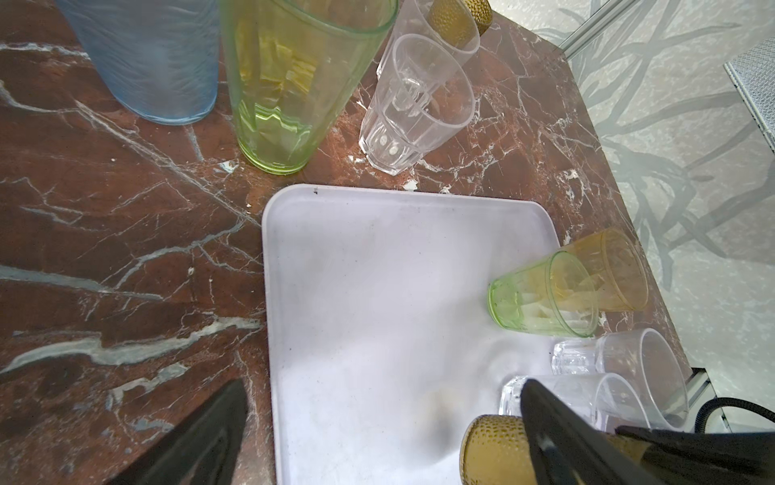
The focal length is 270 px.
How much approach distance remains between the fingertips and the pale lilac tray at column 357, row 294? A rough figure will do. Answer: 5 inches
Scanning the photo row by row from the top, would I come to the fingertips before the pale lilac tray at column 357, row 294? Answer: no
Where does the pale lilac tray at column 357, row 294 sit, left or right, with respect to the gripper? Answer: left
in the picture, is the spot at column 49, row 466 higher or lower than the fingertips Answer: lower
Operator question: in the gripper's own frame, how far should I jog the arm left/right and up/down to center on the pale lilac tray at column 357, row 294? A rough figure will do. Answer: left 1 inch; down 2 inches
